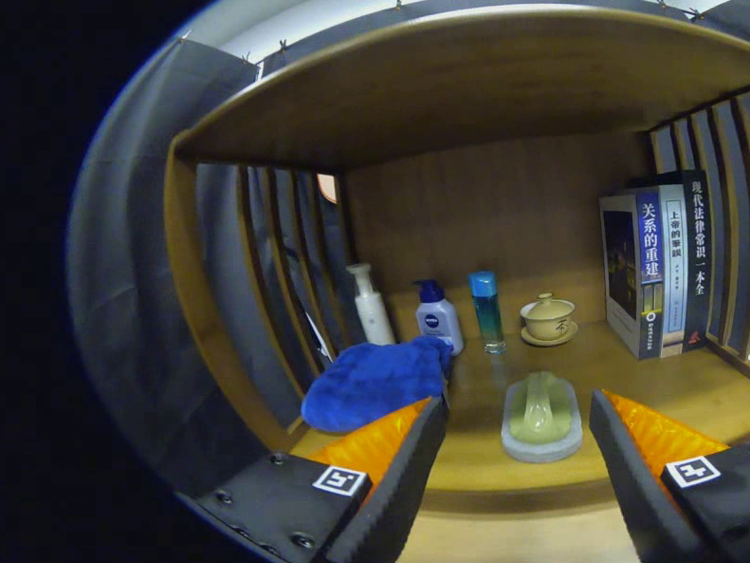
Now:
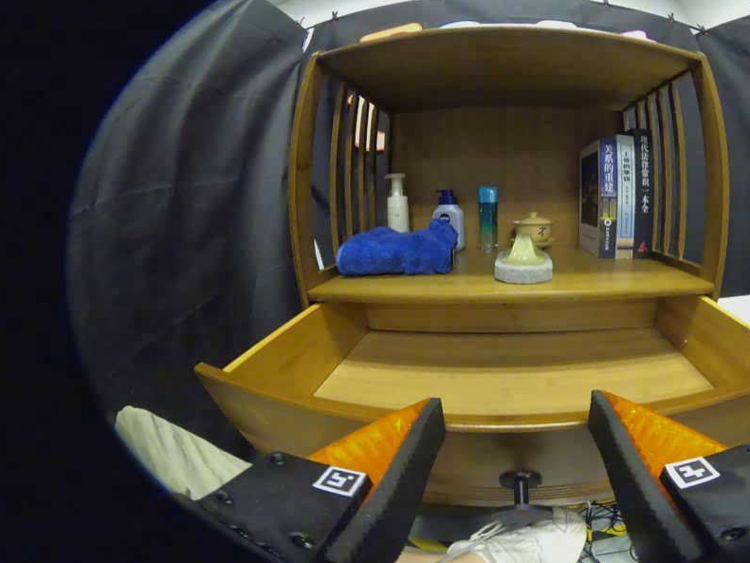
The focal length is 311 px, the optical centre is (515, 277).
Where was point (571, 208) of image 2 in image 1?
[594, 278]
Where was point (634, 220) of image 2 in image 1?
[686, 307]
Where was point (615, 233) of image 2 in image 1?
[661, 328]
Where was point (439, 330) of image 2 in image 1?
hidden
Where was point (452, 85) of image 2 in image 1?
[400, 132]
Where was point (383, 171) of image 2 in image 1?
[342, 260]
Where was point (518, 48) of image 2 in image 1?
[480, 61]
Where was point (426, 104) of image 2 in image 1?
[378, 157]
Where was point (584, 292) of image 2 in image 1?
hidden
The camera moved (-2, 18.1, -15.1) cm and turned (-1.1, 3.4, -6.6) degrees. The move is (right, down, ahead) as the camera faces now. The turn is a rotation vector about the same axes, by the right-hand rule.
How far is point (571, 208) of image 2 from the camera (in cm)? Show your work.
In image 1: (594, 278)
Lens distortion: too large to triangulate
Depth by eye ≈ 68.3 cm
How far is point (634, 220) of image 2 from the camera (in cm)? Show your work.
In image 1: (686, 307)
Lens distortion: too large to triangulate
Depth by eye ≈ 52.4 cm
